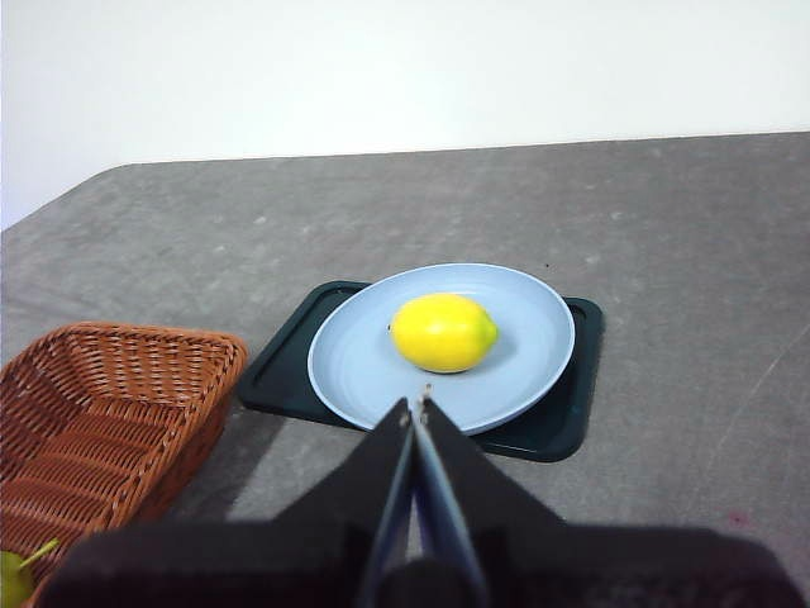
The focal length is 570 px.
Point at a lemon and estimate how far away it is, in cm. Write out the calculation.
Pixel: (443, 333)
Endpoints: (405, 304), (480, 360)
Apparent span = sqrt((480 - 405)**2 + (360 - 304)**2) = 94 px
True span ~ 6.6 cm
Depth = focal length * true span / apparent span = 570 * 6.6 / 94 = 40.0 cm
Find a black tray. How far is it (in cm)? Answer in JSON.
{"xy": [557, 424], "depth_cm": 36.8}
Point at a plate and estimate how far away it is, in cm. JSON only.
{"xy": [533, 322], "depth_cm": 44.0}
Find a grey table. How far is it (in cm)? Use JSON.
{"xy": [709, 252], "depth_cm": 49.7}
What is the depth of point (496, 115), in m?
0.74
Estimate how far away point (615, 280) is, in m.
0.49
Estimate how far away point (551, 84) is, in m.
0.70
